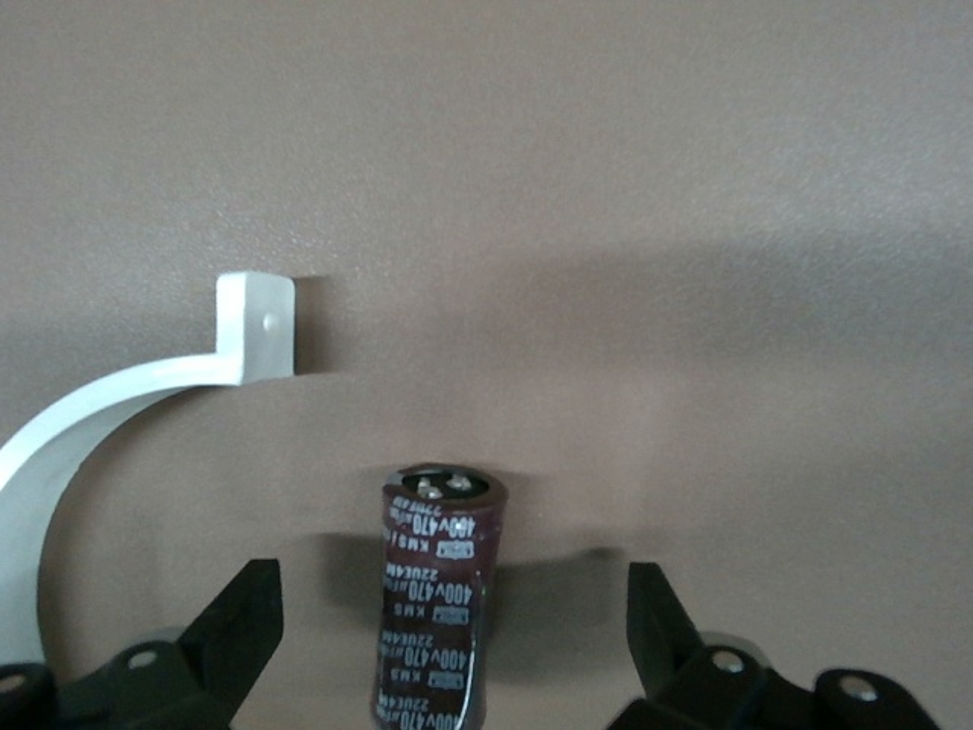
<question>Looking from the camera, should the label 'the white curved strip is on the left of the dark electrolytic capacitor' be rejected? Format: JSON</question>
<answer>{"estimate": "no"}</answer>
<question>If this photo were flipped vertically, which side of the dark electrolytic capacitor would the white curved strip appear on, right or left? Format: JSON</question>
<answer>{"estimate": "left"}</answer>
